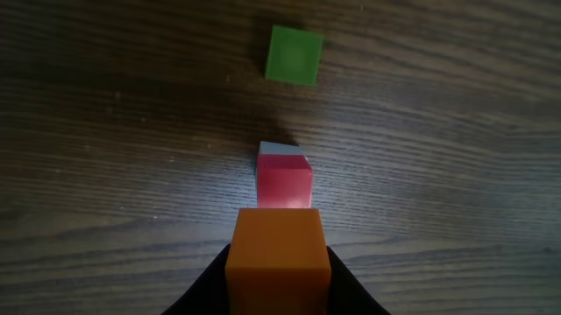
Give the depth of the red cube at column 285, row 185 relative to the camera.
About 13.7 cm.

Give the depth of the green cube at column 294, row 53 relative to the camera.
About 14.3 cm.

Give the depth of the orange cube at column 280, row 256 relative to the camera.
About 7.2 cm.

How wide does the hand have to open to take the green cube at column 294, row 53?
About 2.6 cm.

